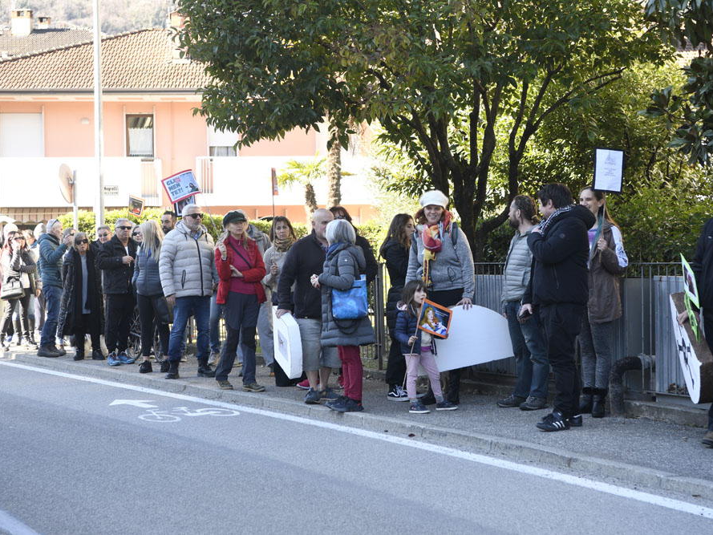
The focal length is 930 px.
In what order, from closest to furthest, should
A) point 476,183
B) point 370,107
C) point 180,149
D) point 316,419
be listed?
1. point 316,419
2. point 370,107
3. point 476,183
4. point 180,149

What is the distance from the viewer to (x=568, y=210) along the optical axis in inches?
296

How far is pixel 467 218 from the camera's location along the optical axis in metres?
12.4

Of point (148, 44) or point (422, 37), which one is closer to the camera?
point (422, 37)

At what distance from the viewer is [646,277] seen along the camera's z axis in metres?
8.21

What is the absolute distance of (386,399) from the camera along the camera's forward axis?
31.3 ft

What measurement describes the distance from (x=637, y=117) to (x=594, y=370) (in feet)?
19.7

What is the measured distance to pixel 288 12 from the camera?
35.8 feet

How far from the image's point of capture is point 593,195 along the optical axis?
818 cm

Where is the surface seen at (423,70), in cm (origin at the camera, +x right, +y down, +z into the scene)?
(71, -209, 992)

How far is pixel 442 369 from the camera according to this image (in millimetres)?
8988

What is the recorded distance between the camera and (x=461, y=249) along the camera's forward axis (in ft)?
29.8

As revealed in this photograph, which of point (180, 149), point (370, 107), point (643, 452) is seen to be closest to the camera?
point (643, 452)

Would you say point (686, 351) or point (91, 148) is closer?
point (686, 351)

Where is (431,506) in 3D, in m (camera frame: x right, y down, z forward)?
(0.45, 1.45, 5.65)

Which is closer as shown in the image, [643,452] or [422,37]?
[643,452]

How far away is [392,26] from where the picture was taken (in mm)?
10818

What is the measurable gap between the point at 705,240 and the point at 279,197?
2679cm

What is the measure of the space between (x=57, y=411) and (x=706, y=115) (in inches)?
261

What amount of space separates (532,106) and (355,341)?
20.4 feet

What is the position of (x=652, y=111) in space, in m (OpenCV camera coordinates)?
(2.56, -1.35, 8.06)

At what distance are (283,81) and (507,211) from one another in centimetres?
325

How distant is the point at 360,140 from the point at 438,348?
1828 cm
